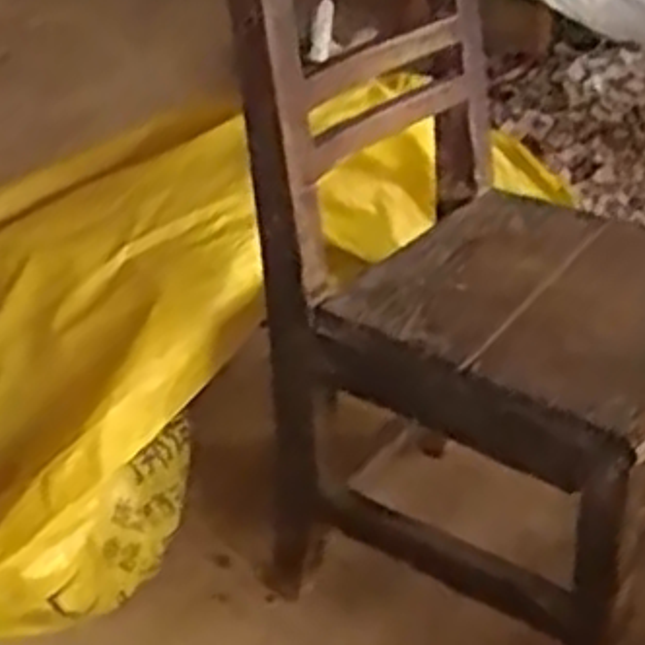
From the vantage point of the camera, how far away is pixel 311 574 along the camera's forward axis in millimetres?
910

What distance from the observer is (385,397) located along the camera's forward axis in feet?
2.540

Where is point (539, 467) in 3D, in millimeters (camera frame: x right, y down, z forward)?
(126, 84, 709)

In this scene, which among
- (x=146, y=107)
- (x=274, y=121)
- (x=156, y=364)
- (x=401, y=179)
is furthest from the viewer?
(x=146, y=107)

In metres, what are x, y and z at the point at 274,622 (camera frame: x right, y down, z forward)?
(-0.035, 0.223, 0.915)

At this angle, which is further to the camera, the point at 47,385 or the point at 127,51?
the point at 127,51

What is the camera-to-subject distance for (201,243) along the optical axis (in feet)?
2.924

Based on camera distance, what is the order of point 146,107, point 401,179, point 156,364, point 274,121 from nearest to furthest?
point 274,121 < point 156,364 < point 401,179 < point 146,107

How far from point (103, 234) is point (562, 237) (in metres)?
0.350

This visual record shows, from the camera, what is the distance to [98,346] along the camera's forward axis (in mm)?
875

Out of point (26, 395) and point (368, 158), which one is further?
point (368, 158)

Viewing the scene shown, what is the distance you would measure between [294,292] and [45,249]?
254 mm

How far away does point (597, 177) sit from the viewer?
1485mm

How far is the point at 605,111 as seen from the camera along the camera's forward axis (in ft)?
5.127

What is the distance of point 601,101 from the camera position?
156.1cm

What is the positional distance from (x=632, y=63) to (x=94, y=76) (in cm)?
82.1

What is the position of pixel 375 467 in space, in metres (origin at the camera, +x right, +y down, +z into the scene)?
(0.045, 0.122, 1.031)

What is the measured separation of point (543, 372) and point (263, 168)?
0.218m

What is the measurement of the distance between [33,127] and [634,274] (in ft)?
3.810

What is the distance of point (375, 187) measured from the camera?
109.2 centimetres

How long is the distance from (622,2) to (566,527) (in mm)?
912

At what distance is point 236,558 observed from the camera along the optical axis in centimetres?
95.4
